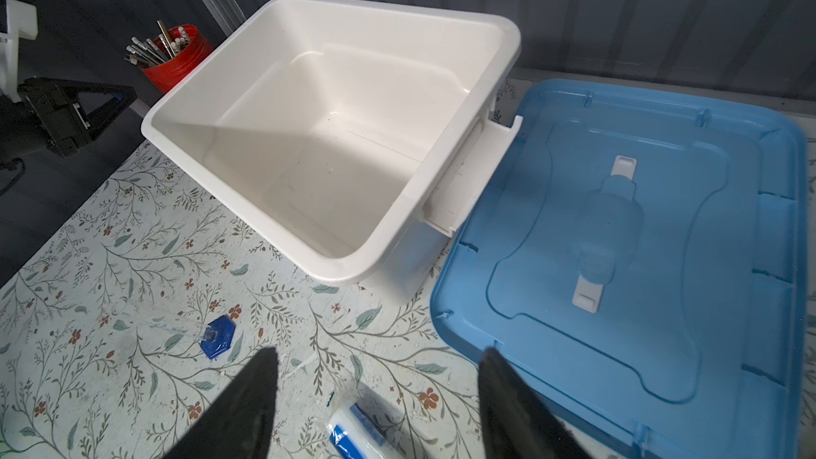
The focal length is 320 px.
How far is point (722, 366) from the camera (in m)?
0.23
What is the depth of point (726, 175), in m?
0.30
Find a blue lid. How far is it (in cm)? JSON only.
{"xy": [627, 264], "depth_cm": 28.3}
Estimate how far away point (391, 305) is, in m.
0.33
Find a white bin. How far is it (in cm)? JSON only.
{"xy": [326, 124], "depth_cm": 51.0}
